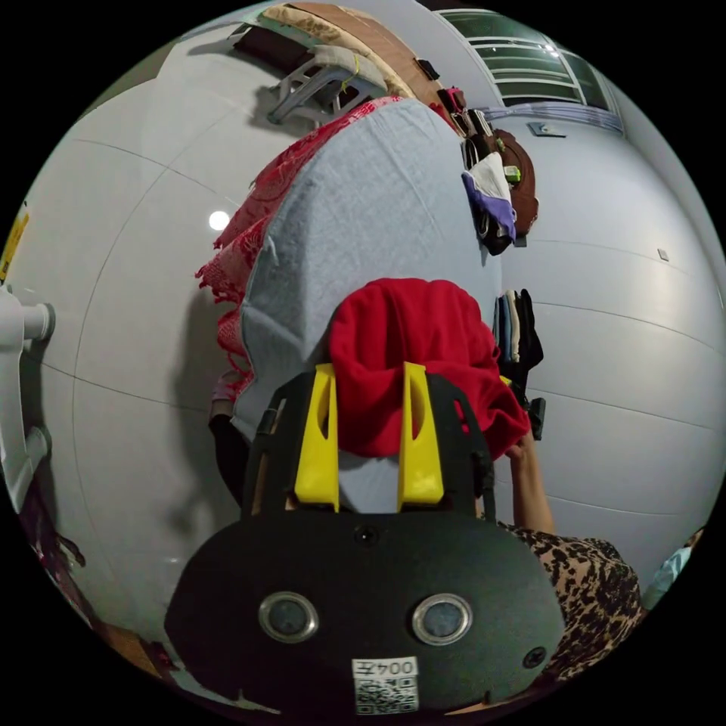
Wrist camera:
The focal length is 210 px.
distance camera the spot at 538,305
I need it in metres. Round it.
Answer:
1.16m.
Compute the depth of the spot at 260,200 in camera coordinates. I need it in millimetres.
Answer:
315mm.
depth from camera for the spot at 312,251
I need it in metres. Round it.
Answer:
0.17m.
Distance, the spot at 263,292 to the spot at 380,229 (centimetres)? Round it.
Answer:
16cm.
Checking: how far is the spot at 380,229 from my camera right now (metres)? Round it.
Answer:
0.23m.
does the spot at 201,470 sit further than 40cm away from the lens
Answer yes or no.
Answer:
Yes.
